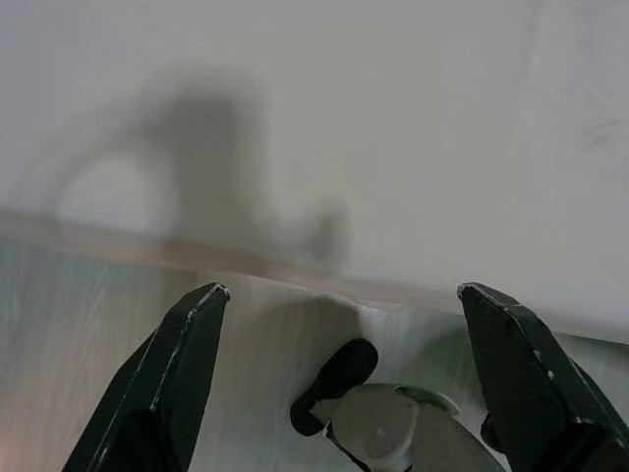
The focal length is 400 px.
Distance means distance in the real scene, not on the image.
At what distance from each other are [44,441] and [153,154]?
2.410 ft

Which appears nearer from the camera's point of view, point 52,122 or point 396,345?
point 52,122

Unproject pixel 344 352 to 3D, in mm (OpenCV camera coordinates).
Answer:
(46, 203, 668)

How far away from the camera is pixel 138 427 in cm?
6.6

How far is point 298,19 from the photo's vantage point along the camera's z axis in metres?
0.226

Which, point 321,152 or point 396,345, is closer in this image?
point 321,152

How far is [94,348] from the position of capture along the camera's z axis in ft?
2.246

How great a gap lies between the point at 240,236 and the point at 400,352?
0.524m

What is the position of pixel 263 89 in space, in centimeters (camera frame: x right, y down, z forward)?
(-3.0, -8.0, 22.7)

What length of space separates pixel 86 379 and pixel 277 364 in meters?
0.333

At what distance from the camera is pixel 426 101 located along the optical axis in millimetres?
234

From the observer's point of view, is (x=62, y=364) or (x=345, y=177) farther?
(x=62, y=364)

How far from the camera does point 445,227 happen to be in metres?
0.242

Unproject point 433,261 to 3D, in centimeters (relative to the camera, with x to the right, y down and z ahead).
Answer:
(7.3, 1.9, 24.9)

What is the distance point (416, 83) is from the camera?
23.3 cm

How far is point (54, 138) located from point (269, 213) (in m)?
0.125

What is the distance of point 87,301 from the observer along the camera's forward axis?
68.9 centimetres

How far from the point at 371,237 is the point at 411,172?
45 millimetres

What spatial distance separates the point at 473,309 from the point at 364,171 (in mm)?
144

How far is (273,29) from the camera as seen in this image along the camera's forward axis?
0.225 m

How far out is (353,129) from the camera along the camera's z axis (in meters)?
0.233
